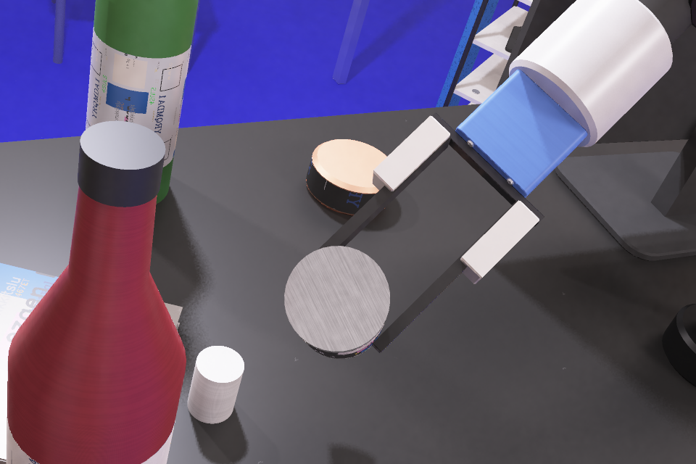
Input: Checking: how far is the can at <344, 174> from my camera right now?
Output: 0.807 meters.
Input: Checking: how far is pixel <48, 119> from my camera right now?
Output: 2.356 meters.
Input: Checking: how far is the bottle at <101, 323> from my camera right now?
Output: 0.341 meters.
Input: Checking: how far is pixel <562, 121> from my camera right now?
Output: 0.532 meters.
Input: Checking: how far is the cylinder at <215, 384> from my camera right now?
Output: 0.570 meters.
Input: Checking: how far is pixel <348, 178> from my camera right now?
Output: 0.803 meters.
